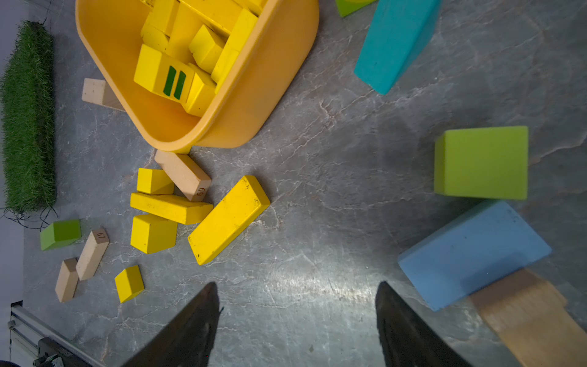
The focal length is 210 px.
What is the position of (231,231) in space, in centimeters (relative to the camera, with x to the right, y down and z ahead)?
(-5.5, 4.3, 17.7)

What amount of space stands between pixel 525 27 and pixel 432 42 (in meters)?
0.042

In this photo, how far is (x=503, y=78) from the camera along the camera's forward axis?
11.3 cm

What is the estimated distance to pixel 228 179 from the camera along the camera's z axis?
19.9cm

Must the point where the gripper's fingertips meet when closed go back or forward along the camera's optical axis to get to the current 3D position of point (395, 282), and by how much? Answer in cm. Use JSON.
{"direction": "forward", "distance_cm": 3.8}

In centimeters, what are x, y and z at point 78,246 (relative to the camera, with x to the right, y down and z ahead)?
(-35.7, 10.5, 34.0)

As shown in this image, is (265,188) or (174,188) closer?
(265,188)

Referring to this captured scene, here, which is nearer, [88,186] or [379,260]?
[379,260]

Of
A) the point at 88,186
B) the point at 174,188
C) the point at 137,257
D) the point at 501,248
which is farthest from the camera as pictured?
the point at 88,186

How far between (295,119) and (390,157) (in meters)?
0.078

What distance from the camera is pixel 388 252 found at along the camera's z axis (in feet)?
0.446

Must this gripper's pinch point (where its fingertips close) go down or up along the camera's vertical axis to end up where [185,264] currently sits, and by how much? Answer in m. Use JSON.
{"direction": "down", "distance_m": 0.037}

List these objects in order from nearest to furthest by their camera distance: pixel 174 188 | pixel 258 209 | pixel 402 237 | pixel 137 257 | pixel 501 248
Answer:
pixel 501 248, pixel 402 237, pixel 258 209, pixel 174 188, pixel 137 257

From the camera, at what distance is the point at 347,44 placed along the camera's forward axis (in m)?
0.152

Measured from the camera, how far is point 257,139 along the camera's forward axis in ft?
0.608

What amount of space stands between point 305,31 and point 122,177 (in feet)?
0.985

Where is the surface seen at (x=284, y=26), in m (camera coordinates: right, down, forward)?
(-0.006, -0.082, 0.119)

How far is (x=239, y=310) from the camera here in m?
0.189

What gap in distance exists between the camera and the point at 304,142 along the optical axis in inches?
6.50

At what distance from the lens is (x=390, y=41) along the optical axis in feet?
0.398

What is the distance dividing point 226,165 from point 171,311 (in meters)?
0.170

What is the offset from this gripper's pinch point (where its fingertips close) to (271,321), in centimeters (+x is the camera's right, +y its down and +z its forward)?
(-2.0, 6.2, 7.8)

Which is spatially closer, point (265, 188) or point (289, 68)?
point (289, 68)

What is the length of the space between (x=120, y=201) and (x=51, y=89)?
0.325 metres

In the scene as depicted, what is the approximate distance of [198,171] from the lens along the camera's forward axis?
207mm

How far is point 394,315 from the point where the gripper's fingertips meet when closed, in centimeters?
4.2
